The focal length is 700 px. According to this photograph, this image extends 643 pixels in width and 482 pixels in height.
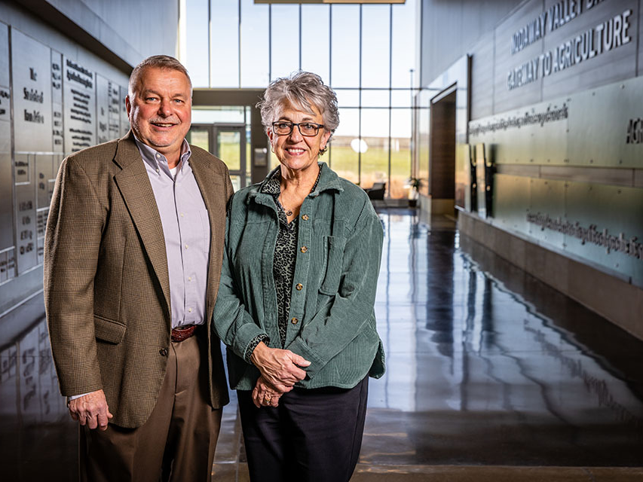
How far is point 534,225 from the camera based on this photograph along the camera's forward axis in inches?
379

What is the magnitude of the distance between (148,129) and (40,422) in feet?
7.95

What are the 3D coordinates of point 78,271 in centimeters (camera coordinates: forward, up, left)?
(201, -9, 69)

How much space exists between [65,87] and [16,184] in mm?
2260

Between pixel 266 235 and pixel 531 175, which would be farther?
pixel 531 175

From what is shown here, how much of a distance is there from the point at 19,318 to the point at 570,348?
5038mm

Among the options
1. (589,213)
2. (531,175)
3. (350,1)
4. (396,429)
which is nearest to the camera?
(396,429)

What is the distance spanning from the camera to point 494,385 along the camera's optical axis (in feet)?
15.2

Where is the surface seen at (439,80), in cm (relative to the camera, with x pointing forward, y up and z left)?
(1897, 433, -318)

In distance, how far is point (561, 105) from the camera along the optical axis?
837 cm

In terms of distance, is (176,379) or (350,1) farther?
(350,1)

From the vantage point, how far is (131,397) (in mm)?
2098

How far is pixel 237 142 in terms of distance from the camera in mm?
20411

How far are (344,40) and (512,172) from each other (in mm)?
17662

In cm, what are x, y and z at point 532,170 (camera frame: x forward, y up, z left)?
(974, 98, -293)

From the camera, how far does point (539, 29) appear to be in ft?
31.1

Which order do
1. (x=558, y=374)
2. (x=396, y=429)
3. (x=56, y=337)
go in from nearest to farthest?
(x=56, y=337) < (x=396, y=429) < (x=558, y=374)

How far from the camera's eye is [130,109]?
216 cm

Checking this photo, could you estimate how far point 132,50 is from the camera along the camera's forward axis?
12.0 metres

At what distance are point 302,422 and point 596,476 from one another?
1739mm

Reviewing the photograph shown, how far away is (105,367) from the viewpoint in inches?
83.3

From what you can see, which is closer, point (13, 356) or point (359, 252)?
point (359, 252)

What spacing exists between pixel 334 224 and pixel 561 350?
4011mm
